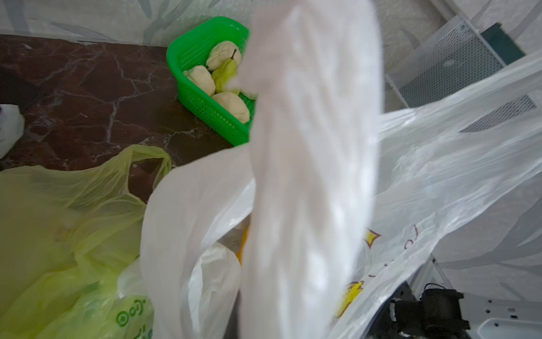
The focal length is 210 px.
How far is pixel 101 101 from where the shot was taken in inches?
14.01

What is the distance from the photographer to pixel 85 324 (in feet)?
0.683

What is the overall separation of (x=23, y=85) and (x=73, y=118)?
0.078 m

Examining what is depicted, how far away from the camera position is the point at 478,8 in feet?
1.786

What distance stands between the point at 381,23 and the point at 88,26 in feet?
2.584

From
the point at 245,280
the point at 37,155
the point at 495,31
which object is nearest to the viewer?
the point at 245,280

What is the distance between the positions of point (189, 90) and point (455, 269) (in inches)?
35.78

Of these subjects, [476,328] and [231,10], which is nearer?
[476,328]

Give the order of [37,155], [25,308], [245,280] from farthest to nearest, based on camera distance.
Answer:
[37,155]
[25,308]
[245,280]

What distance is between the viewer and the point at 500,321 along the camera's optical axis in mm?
381

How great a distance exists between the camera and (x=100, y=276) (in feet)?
0.720

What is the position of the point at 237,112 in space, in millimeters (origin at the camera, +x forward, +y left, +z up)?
(437, 70, 113)

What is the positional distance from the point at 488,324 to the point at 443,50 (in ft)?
1.769

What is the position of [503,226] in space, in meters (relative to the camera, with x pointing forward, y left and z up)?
(0.612, -0.620, -0.140)

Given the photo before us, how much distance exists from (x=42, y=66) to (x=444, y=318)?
0.827 metres

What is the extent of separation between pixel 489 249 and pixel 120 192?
2.981 feet

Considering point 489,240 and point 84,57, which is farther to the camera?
point 489,240

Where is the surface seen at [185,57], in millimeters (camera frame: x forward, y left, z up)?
(411, 173, 212)

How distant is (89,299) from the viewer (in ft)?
0.702

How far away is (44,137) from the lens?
0.291 metres

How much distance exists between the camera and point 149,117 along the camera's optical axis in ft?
1.292

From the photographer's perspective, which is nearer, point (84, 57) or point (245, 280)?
point (245, 280)

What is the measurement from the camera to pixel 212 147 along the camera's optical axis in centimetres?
44.6
